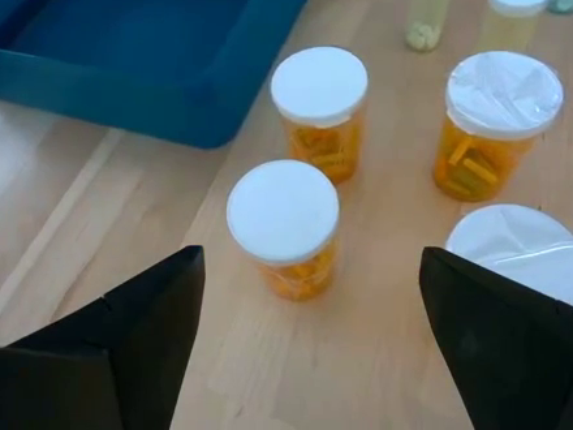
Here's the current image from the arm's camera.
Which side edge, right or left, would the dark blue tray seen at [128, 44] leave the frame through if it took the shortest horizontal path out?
Left.
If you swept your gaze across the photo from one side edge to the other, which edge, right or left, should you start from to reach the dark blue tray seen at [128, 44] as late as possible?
Right.
